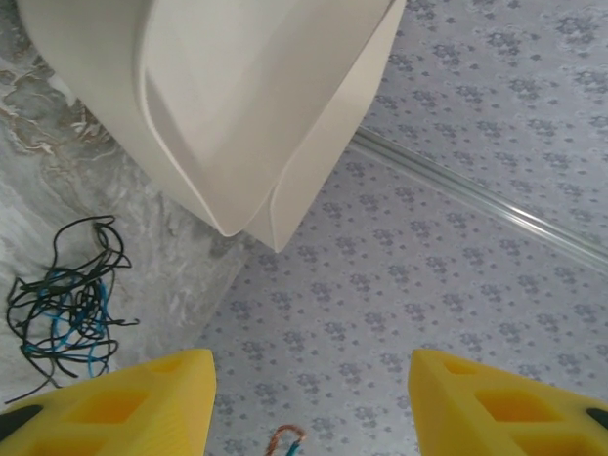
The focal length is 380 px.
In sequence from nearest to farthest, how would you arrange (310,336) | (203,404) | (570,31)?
(203,404) → (570,31) → (310,336)

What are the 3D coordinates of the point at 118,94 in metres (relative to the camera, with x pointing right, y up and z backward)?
(-0.073, 0.052, -0.149)

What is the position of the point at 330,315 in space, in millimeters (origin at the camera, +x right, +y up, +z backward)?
(57, -185, -807)

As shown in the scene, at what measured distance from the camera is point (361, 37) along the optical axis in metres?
0.420

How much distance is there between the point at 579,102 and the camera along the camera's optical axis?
55.3 cm

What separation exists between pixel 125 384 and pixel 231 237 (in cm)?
53.2

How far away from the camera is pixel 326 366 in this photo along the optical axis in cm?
77.8

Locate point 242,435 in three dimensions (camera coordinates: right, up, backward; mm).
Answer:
(-118, -400, -738)

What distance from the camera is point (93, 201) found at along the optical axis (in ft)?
0.874

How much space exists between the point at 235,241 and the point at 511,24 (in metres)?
0.505

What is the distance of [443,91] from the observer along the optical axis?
668mm

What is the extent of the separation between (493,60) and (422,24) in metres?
0.117

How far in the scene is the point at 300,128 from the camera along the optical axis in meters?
0.385

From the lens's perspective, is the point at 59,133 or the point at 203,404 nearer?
the point at 203,404

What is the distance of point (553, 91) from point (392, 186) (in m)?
0.386

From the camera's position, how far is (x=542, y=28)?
1.604 feet

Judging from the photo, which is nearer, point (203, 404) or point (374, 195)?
point (203, 404)

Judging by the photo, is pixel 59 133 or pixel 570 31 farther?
pixel 570 31

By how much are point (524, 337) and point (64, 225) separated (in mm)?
857

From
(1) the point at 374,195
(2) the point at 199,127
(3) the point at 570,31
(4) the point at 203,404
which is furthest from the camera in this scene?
(1) the point at 374,195

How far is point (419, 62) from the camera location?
0.638 metres

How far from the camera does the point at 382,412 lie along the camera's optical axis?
0.754 metres

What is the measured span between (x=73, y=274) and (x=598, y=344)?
96.1cm
